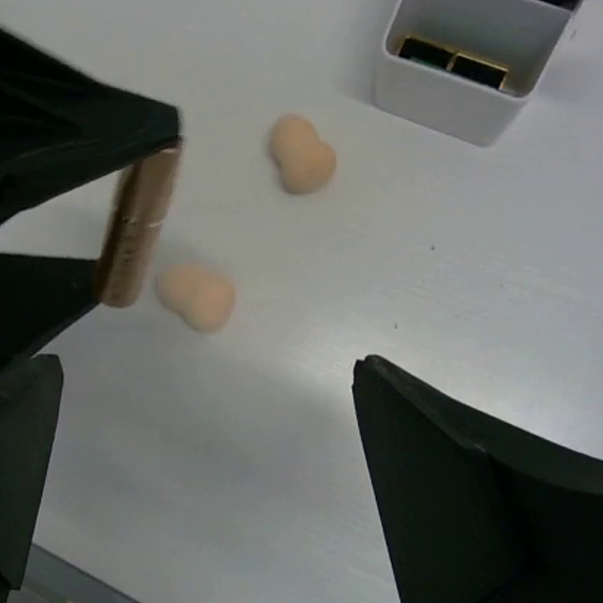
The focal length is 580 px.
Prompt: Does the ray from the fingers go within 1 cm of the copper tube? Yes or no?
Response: no

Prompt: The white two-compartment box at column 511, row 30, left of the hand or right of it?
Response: Right.

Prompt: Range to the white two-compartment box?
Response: 34.9 cm or so.

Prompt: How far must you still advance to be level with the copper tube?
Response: That'd be 7.5 cm.

